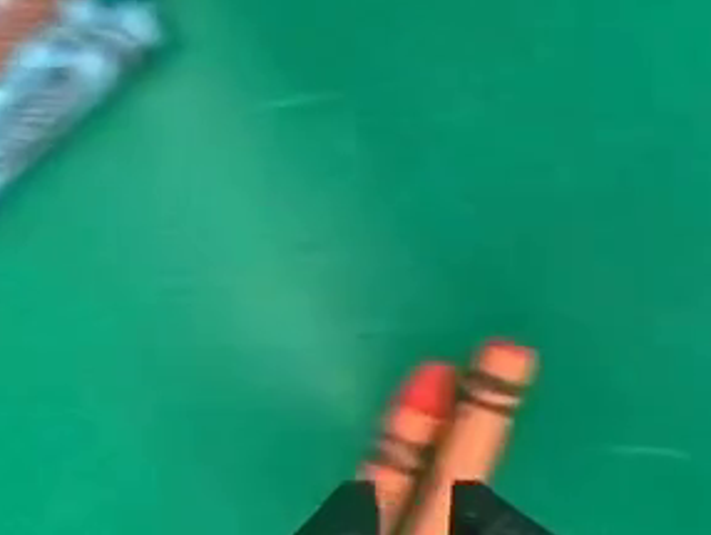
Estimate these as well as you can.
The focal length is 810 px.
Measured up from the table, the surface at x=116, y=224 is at 0 millimetres.
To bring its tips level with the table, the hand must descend 44 millimetres.
